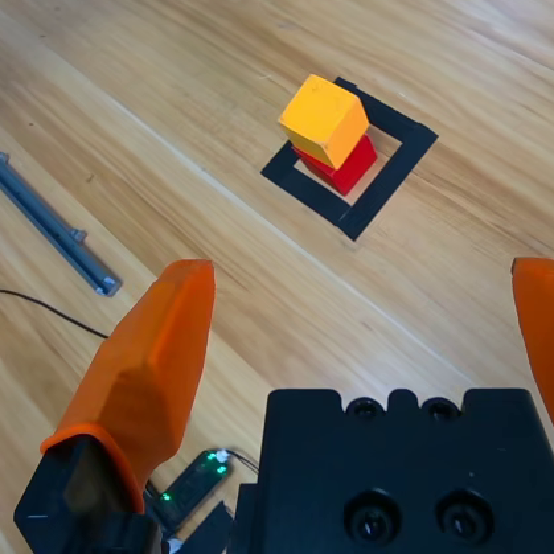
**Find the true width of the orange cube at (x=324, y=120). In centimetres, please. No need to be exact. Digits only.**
5

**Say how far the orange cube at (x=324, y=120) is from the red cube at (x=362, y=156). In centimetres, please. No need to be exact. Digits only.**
6

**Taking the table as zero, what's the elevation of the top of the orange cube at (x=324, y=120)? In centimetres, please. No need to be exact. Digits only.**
8

